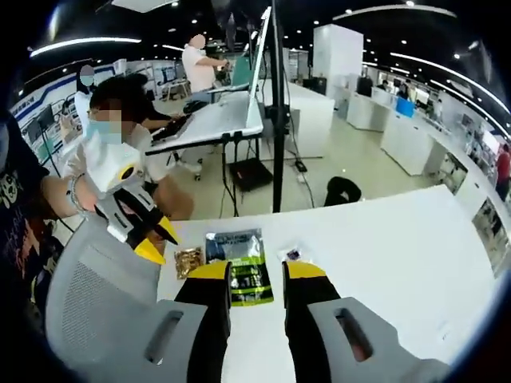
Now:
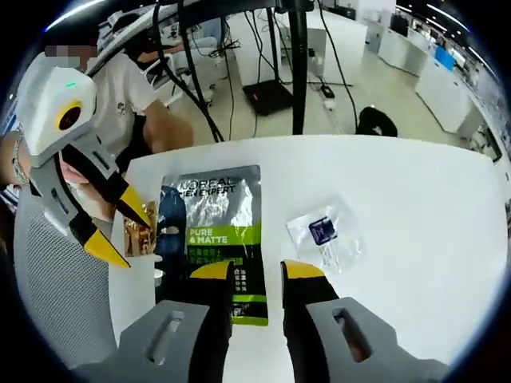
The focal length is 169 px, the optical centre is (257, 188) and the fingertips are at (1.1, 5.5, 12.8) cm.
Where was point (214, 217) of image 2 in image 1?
[239, 254]
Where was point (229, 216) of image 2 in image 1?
[247, 253]
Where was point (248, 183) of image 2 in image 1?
[256, 237]
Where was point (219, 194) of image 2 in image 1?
[240, 243]
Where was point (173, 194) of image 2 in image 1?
[213, 243]
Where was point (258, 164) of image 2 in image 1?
[260, 227]
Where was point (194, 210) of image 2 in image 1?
[227, 251]
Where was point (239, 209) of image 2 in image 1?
[251, 249]
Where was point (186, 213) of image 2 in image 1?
[224, 252]
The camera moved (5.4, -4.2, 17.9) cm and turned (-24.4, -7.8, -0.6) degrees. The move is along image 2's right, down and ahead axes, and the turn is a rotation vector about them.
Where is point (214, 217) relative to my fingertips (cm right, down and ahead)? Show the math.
Match in image 1: (239, 254)
Lens distortion: small
Corrected for the turn = (239, 254) rotated by (24.4, 7.8, 0.6) degrees = (263, 179)
Parallax in x = 263 - 214 = 49 px
Pixels from centre = 263 - 257 = 6 px
Depth = (focal length * move right - pixels from centre * move ahead) / parallax = (169 * 5.4 - 6 * 17.9) / 49 = (912.6 - 107.4) / 49 = 805.2 / 49 = 16.4 cm
Right of the camera ≈ -4.3 cm
Down from the camera ≈ 2.9 cm
Offset = (right, down, depth) - fingertips = (-4.3, 2.9, 16.4) - (1.1, 5.5, 12.8) = (-5.4, -2.6, 3.6) cm
Would the fingertips close on that exact spot? no
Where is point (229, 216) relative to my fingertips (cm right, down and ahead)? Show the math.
Match in image 1: (247, 253)
Lens distortion: small
Corrected for the turn = (247, 253) rotated by (24.4, 7.8, 0.6) degrees = (270, 178)
Parallax in x = 270 - 229 = 41 px
Pixels from centre = 270 - 257 = 13 px
Depth = (focal length * move right - pixels from centre * move ahead) / parallax = (169 * 5.4 - 13 * 17.9) / 41 = (912.6 - 232.7) / 41 = 679.9 / 41 = 16.6 cm
Right of the camera = (x - centre x) * depth / focal length = (229 - 257) * 16.6 / 169 = -2.8 cm
Down from the camera = (y - centre y) * depth / focal length = (216 - 188) * 16.6 / 169 = 2.8 cm
Offset = (right, down, depth) - fingertips = (-2.8, 2.8, 16.6) - (1.1, 5.5, 12.8) = (-3.9, -2.7, 3.8) cm
Would the fingertips close on that exact spot? no
